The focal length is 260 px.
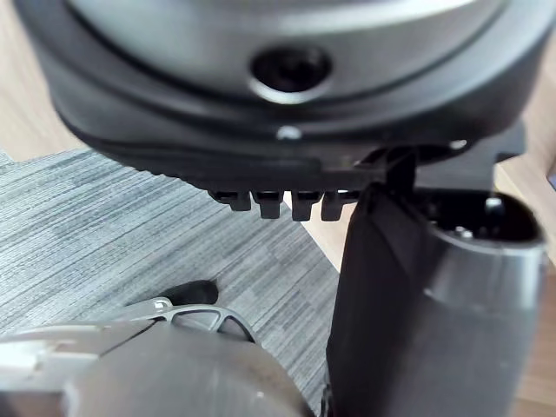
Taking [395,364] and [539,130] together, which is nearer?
[395,364]

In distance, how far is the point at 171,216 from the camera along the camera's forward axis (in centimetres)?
60.0

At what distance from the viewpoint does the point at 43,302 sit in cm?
47.3

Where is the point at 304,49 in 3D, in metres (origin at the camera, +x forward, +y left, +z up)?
(0.041, -0.002, 0.028)

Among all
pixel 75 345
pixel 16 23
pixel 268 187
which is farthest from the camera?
pixel 16 23

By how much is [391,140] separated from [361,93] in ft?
0.04

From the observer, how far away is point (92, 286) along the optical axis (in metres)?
0.51

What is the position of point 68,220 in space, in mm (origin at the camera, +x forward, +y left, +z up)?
(524, 445, 7)

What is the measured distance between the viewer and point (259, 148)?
2.20 inches

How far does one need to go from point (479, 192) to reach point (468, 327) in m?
0.03

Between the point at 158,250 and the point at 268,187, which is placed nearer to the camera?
the point at 268,187

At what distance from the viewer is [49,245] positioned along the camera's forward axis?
1.643 feet

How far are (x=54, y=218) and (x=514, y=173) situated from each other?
2.470 feet

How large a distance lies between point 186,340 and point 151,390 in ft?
0.14

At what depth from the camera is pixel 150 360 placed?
8.9cm

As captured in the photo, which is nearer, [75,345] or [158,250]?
[75,345]

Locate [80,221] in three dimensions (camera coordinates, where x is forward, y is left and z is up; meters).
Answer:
(0.531, 0.425, 0.004)

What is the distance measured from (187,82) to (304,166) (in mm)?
31

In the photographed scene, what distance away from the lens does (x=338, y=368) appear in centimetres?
7.5

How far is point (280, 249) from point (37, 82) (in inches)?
20.82

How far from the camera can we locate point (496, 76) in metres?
0.04

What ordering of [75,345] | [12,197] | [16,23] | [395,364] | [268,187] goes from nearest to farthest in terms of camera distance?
[395,364] → [268,187] → [75,345] → [16,23] → [12,197]

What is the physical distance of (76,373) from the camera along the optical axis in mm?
89
